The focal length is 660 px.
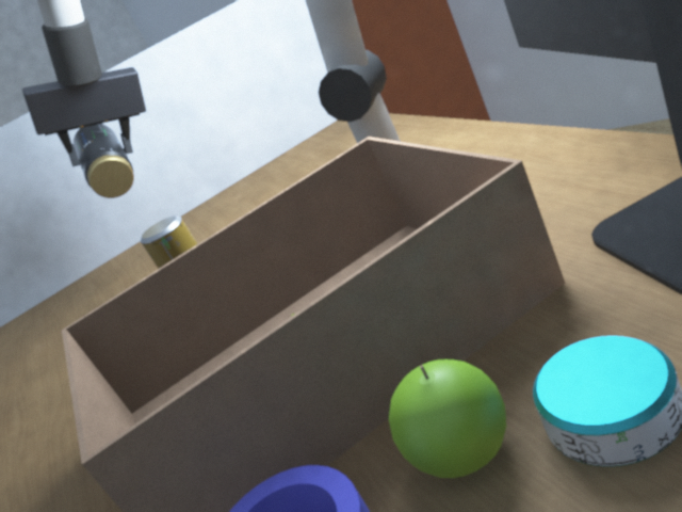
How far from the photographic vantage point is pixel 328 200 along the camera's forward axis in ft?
2.401

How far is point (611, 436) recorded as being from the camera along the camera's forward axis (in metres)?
0.374

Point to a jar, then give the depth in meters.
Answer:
(103, 161), 0.913 meters

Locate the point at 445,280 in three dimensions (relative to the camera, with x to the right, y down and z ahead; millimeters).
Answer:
(81, 18, 507)

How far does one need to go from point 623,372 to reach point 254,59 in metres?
1.020

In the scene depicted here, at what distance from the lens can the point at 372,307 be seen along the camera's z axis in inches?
19.06

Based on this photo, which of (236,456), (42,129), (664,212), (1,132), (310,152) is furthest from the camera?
(310,152)

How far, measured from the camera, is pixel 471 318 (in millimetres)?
526

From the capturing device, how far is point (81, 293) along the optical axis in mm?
1125

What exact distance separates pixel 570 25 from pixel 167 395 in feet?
1.757

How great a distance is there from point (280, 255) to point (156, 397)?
0.657ft

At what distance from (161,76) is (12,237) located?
385mm

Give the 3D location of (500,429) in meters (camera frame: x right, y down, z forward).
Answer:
(0.099, 0.108, 0.411)

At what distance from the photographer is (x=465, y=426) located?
0.398m

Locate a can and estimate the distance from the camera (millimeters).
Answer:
[610, 401], 387 millimeters

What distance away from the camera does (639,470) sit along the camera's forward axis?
1.250 ft

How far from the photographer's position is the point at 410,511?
429 millimetres

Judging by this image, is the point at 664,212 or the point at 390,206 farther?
the point at 390,206

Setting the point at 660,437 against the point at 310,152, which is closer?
the point at 660,437
